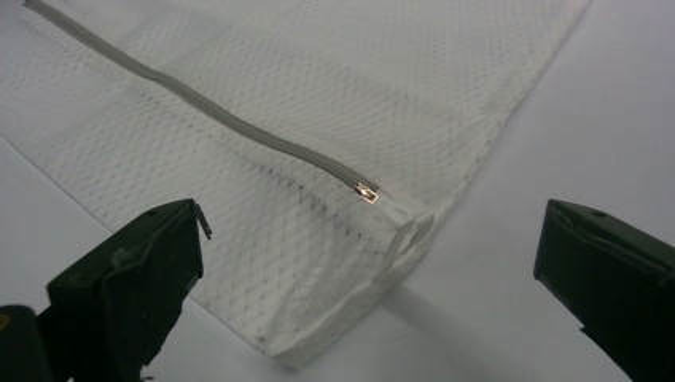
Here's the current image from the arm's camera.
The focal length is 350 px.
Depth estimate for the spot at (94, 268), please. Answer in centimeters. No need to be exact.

Somewhere near 6 cm.

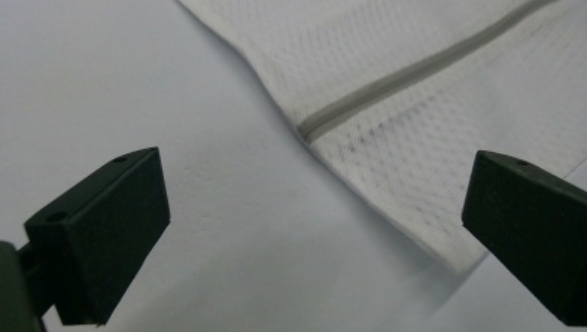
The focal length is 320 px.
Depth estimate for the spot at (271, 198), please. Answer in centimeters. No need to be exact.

Somewhere near 14 cm.

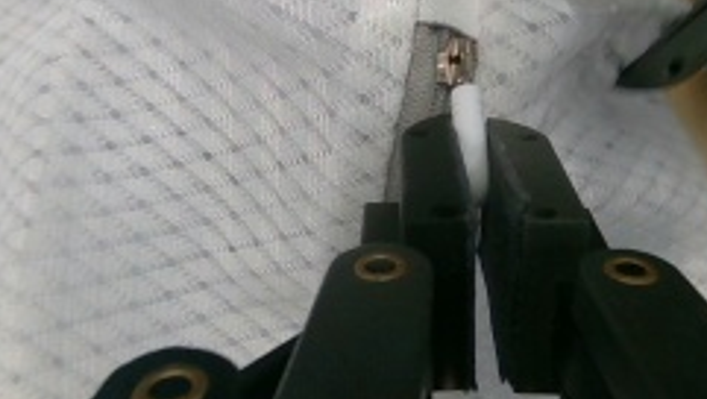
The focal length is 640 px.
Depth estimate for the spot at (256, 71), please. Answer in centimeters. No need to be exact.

Somewhere near 14 cm.

